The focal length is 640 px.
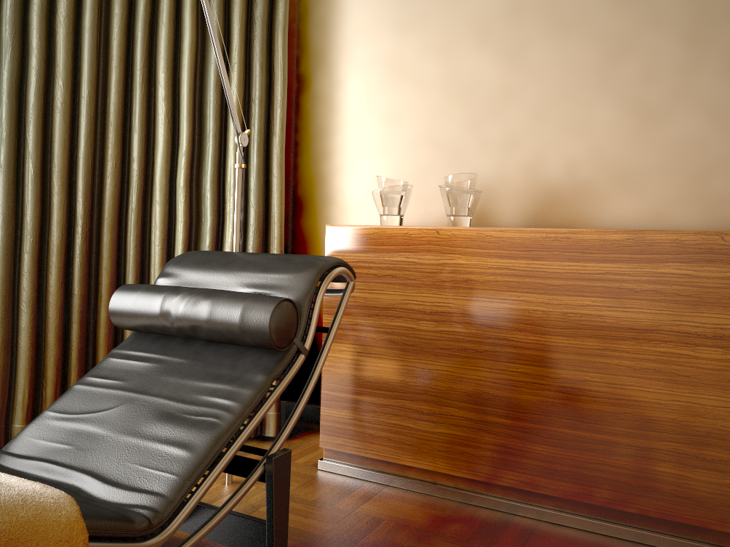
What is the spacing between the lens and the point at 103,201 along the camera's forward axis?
8.42 feet

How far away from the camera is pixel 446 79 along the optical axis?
257 centimetres

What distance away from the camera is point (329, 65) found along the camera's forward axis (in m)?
2.83

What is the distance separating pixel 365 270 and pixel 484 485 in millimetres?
805

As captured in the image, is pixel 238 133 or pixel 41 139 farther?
pixel 41 139

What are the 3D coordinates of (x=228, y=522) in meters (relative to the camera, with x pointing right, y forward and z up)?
(-0.33, 1.63, -0.61)

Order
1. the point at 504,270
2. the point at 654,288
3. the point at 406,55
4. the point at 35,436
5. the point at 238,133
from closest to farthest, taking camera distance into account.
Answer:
1. the point at 35,436
2. the point at 654,288
3. the point at 504,270
4. the point at 238,133
5. the point at 406,55

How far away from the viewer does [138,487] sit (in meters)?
1.35

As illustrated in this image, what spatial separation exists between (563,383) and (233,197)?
1476 mm

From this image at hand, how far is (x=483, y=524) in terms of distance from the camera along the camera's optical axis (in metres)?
2.00

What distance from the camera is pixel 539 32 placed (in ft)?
7.84

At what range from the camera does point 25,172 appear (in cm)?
243

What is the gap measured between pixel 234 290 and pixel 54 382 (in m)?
1.16

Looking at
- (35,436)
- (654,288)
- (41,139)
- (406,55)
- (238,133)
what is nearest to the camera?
(35,436)

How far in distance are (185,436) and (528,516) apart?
3.81 ft

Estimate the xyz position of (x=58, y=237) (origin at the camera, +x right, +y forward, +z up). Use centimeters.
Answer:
(-118, 248, 14)

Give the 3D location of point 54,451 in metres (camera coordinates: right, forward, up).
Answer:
(-0.71, 1.50, -0.40)

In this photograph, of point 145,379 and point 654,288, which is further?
point 654,288

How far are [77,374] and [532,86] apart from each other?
2095 millimetres

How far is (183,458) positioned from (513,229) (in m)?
1.19

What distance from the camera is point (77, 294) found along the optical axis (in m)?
2.53

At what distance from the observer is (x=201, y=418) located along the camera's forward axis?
148 centimetres

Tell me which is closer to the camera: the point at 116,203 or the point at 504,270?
the point at 504,270
